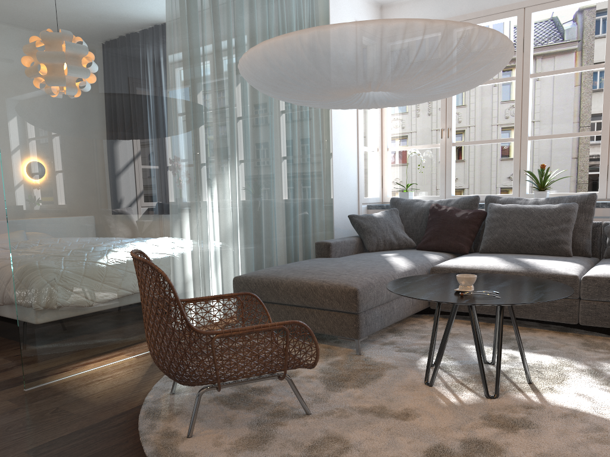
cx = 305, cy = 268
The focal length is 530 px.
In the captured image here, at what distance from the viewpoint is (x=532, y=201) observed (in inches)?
164

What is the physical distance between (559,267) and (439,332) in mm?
860

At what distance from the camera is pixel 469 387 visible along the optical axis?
2.48 m

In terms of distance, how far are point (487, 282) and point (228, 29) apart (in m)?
2.44

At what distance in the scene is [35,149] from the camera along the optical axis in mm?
2593

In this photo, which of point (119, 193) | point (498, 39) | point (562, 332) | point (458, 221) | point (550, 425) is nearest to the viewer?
point (550, 425)

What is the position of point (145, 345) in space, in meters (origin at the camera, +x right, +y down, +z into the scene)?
(-0.97, 0.47, 3.20)

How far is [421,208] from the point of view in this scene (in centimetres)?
463

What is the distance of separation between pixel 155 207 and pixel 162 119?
54 cm

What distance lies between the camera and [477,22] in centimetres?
477

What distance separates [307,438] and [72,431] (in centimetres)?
97

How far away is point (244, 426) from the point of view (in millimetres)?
2119

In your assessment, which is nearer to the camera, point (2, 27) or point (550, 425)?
point (550, 425)

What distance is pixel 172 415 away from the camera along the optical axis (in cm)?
225

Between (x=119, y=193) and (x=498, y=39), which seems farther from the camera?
(x=119, y=193)

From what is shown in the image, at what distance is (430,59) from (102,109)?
1.75 m

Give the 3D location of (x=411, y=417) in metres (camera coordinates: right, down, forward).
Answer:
(0.44, 0.61, 2.16)

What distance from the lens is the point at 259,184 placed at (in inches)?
156

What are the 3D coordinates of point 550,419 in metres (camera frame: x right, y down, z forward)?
(0.98, 0.61, 2.11)

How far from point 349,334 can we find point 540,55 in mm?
60649

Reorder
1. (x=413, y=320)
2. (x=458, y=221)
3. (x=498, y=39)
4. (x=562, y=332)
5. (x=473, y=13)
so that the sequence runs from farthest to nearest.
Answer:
1. (x=473, y=13)
2. (x=458, y=221)
3. (x=413, y=320)
4. (x=562, y=332)
5. (x=498, y=39)

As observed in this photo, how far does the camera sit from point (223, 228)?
3682 mm

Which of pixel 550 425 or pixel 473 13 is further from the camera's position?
pixel 473 13
